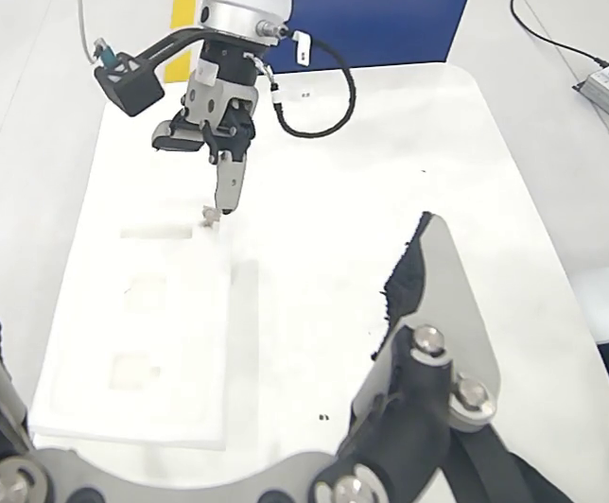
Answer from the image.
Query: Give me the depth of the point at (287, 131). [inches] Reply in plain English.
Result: Relative to the camera, the point at (287, 131) sits at a depth of 27.0 in.
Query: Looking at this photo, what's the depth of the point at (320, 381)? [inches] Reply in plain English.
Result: Seen from the camera, the point at (320, 381) lies at a depth of 20.3 in.
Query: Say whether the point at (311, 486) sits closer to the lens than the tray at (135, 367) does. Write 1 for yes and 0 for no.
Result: 1
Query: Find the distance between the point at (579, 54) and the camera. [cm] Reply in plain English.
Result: The point at (579, 54) lies at roughly 173.0 cm from the camera.
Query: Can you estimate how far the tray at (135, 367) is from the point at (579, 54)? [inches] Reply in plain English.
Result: Between the point at (579, 54) and the tray at (135, 367), the distance is 73.8 in.
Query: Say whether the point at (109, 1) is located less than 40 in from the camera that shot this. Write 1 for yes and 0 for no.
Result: 0
